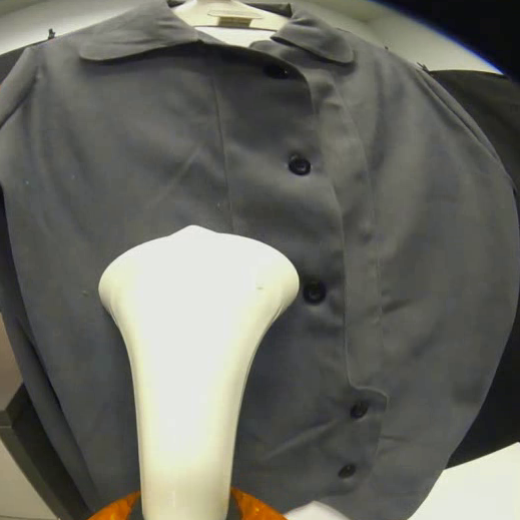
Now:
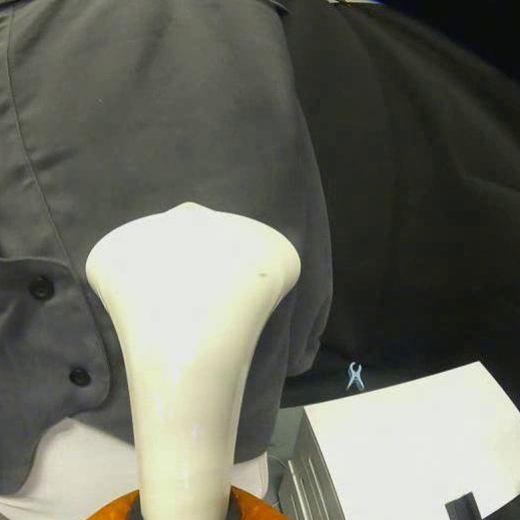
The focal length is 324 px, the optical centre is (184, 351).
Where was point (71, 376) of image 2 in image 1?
[343, 465]
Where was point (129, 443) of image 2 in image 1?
[343, 515]
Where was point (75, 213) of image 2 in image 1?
[399, 344]
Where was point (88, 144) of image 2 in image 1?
[410, 288]
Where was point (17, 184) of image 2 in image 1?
[369, 308]
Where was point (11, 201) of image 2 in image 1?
[363, 322]
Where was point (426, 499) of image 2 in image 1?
out of view
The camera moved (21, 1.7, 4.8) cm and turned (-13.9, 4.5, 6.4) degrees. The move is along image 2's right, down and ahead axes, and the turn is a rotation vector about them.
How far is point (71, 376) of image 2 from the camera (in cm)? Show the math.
In image 1: (343, 465)
Lens distortion: too large to triangulate
Depth by eye ≈ 22.4 cm
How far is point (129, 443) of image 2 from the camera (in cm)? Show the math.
In image 1: (343, 515)
Lens distortion: too large to triangulate
Depth by eye ≈ 27.0 cm
